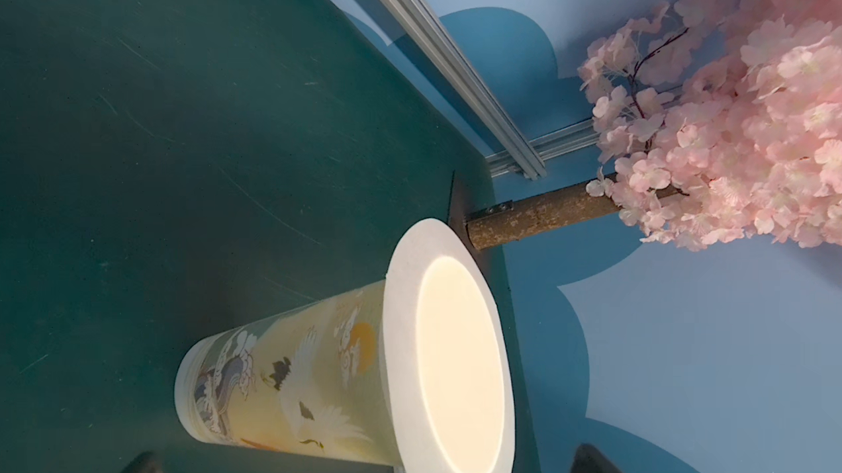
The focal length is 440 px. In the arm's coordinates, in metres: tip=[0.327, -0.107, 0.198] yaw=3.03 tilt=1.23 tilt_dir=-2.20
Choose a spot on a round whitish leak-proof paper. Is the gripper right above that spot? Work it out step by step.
Round whitish leak-proof paper: pixel (450, 378)
Going straight down, the gripper lands at: (19, 451)
Error right in the image: about 0.083 m
Error up in the image: about 0.023 m
Image right, in the arm's axes = (cos(yaw), sin(yaw)) = (cos(3.03), sin(3.03)) = (-0.994, 0.111)
Image up, in the arm's axes = (-sin(yaw), cos(yaw)) = (-0.111, -0.994)
Move = error right * image right + error up * image up = 0.083 * (-0.994, 0.111) + 0.023 * (-0.111, -0.994) = (-0.085, -0.014) m
New position = tip + move = (0.327, -0.107) + (-0.085, -0.014) = (0.242, -0.121) m
Distance to move = sqrt((-0.085)^2 + (-0.014)^2) = 0.086 m
Lined up (within 0.02 m)? 0.086 >= 0.02, so no
